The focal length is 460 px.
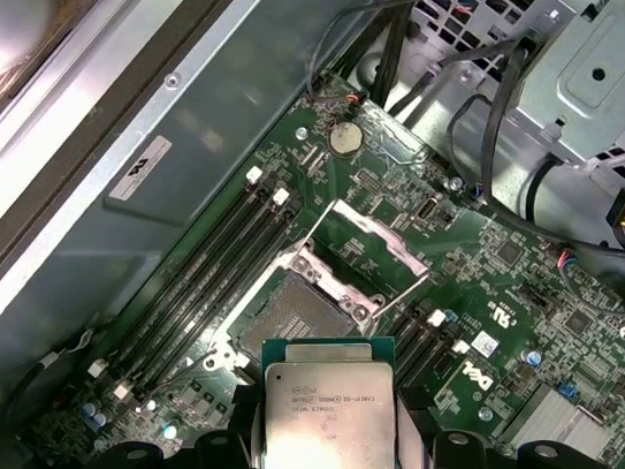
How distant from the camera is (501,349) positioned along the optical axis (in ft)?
0.919

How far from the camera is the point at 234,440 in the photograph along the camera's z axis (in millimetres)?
107

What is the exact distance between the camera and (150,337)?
0.279 metres

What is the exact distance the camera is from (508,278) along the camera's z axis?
282mm

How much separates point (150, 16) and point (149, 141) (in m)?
0.198

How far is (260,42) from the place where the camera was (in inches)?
7.12

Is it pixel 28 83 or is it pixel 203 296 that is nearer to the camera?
pixel 203 296

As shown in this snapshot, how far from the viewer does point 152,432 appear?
0.913 ft

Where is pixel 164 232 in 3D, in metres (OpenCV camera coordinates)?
(-0.083, -0.001, 0.253)

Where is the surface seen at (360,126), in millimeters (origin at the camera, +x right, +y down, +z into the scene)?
(30, -68, 286)

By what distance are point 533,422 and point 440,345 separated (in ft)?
0.224

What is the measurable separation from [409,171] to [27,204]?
213 mm

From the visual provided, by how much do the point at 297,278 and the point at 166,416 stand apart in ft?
0.385

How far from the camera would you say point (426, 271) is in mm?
280

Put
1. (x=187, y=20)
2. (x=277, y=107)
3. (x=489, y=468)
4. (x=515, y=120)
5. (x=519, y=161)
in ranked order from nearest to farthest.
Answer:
1. (x=489, y=468)
2. (x=187, y=20)
3. (x=515, y=120)
4. (x=277, y=107)
5. (x=519, y=161)

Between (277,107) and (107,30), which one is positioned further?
(107,30)

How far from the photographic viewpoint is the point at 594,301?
28.0 cm

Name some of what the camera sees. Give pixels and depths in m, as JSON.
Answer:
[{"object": "cpu cover", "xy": [391, 242], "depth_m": 0.282}]
